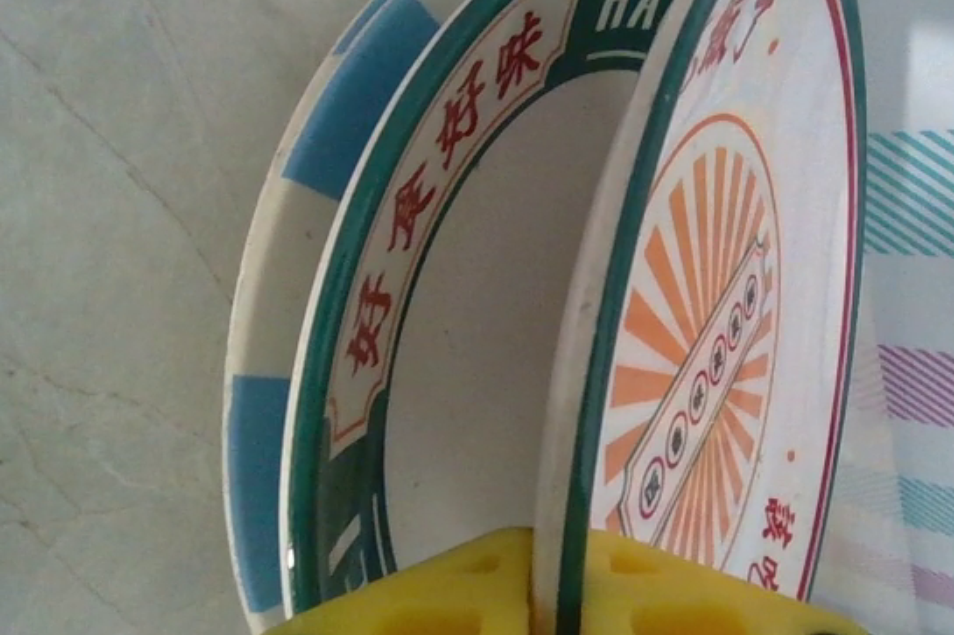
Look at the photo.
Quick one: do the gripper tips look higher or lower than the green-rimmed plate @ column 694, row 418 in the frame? Lower
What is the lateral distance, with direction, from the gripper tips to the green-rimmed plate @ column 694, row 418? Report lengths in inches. Right by 1.2 inches
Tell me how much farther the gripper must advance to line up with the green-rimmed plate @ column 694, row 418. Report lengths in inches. 2.4 inches
